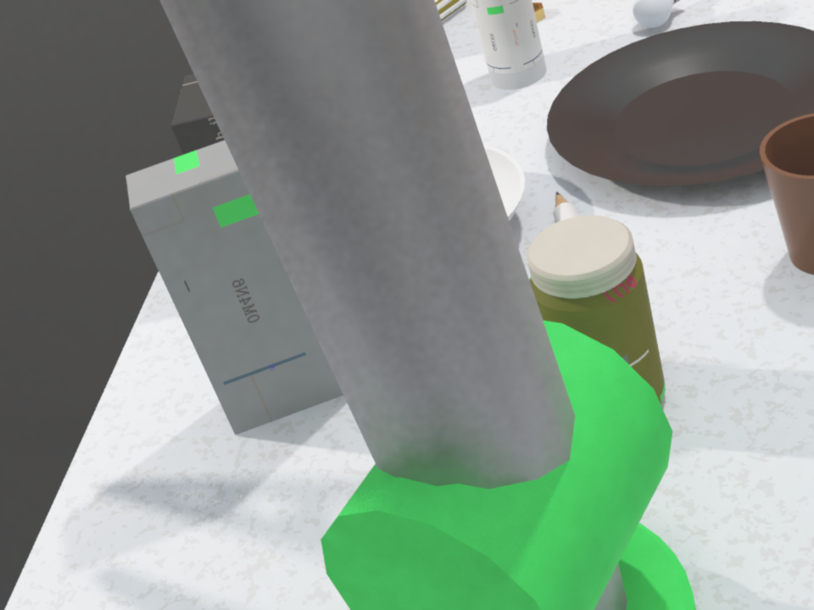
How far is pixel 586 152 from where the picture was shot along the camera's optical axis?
3.003ft

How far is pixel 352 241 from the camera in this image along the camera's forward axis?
0.421m

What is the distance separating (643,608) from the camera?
570 millimetres

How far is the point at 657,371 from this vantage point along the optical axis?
700 mm

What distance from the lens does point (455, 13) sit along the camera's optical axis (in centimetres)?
118.6

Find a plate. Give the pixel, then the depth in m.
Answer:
[685, 103], 0.951 m

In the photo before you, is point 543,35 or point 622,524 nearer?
point 622,524

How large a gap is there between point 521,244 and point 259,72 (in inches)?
19.69

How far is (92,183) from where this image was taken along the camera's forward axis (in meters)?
2.931

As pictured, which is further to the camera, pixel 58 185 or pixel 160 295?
pixel 58 185

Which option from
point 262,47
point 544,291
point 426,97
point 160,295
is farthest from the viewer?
point 160,295

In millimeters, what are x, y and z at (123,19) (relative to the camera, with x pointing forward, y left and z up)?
(3686, 807, 814)

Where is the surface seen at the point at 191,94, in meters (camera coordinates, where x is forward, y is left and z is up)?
(0.895, 0.149, 0.146)

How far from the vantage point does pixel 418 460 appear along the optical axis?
478 mm

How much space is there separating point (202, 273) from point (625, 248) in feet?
0.773

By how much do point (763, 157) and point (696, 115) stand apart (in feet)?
0.651

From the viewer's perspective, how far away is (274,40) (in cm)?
38.1

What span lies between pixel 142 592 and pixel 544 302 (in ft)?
0.888
